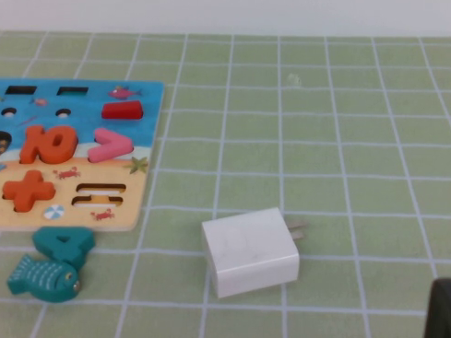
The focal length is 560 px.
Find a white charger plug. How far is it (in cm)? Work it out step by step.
Position in the image: (251, 252)
Edges: (209, 260), (293, 240)
Size in the image = √((293 − 209)² + (260 − 240)²) = 86 px
True size ≈ 5.4 cm
Distance = focal length × true size / size in the image = 560 × 5.4 / 86 = 35.2 cm
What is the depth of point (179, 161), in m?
0.445
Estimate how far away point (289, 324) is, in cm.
34.0
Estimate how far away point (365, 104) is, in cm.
50.7
